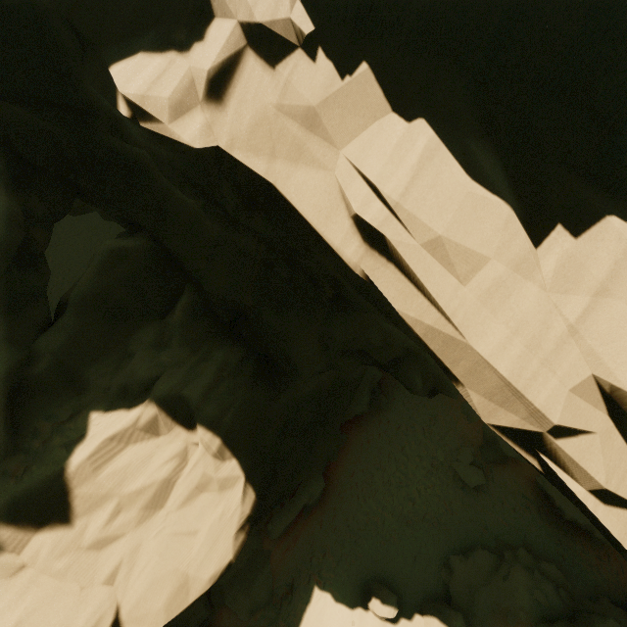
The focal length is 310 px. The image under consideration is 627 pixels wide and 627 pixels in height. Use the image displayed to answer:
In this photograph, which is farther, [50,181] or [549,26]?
[50,181]

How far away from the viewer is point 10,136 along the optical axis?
8.70 meters

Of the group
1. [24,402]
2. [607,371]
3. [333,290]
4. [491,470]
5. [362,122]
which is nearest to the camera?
[607,371]

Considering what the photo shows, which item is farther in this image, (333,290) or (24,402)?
(24,402)

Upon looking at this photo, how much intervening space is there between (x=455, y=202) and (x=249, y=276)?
6816 mm

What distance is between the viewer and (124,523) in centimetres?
924

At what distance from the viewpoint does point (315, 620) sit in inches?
510

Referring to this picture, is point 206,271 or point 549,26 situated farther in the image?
point 206,271

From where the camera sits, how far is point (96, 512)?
8977 millimetres

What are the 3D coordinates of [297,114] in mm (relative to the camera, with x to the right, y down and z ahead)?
(-275, -3393, 5336)

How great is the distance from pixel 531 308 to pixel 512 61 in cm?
350

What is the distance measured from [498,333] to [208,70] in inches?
251

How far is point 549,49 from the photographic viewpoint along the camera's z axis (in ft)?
13.3

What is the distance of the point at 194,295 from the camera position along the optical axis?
35.5 ft

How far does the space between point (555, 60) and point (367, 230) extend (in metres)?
3.20

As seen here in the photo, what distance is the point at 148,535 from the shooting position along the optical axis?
9406 mm

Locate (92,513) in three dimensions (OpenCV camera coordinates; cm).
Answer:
(-630, 572, 895)

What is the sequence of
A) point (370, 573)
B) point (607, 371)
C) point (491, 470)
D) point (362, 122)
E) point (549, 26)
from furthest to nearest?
point (491, 470) → point (370, 573) → point (362, 122) → point (607, 371) → point (549, 26)

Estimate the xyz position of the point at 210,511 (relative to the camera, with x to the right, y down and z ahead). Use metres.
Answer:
(-3.34, 6.40, 10.12)

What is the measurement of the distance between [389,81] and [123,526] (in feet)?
41.9

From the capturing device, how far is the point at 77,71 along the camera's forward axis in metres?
6.64

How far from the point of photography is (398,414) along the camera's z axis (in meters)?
19.3

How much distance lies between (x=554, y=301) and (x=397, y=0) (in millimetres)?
4949
